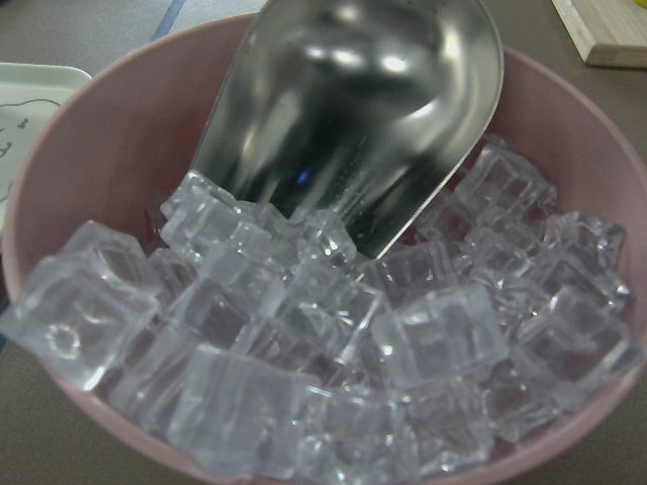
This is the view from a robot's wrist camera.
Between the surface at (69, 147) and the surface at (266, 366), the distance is one hundred twenty-one millimetres.
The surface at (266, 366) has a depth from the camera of one hundred fourteen millimetres.
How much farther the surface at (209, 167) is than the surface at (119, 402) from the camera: eighty-one millimetres.
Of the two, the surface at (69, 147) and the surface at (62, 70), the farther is the surface at (62, 70).
